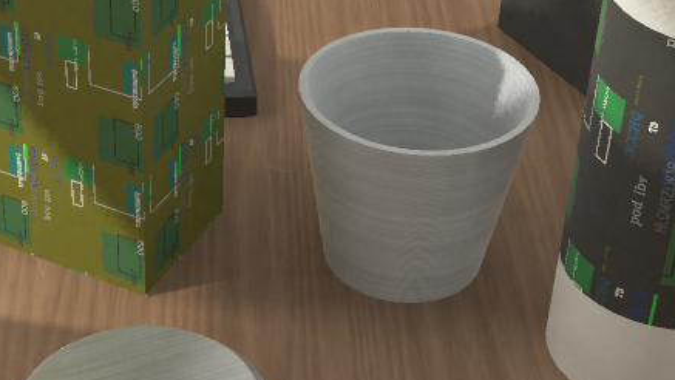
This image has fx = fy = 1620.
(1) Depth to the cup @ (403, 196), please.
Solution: 0.588m
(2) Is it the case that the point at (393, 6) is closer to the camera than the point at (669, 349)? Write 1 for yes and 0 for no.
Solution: 0
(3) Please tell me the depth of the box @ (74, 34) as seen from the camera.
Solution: 0.568m
